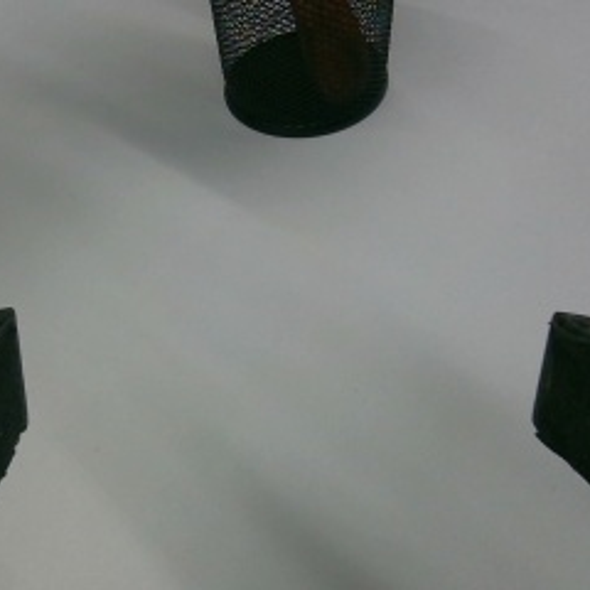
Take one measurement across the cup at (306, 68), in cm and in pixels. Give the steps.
True size ≈ 7.7 cm
Endpoints: (222, 68), (387, 68)
Apparent size = 387 - 222 = 165 px
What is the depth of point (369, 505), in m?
0.16
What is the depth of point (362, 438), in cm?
17.0
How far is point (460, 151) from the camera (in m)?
0.23
